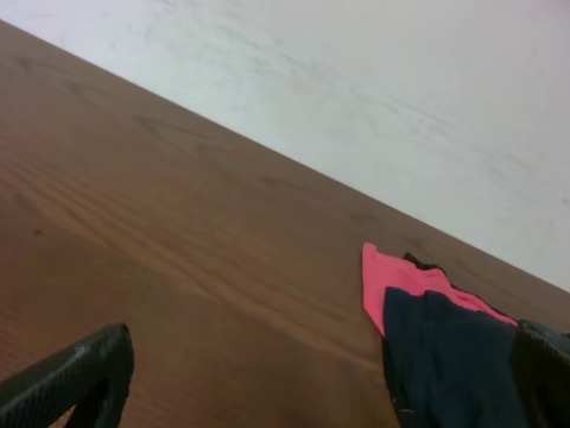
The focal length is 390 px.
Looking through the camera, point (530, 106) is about 19.8 inches away.
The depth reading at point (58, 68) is 23.4 inches.
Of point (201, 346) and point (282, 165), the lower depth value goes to point (201, 346).
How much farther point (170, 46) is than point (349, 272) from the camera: 7.3 inches.
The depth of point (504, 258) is 23.6 inches.
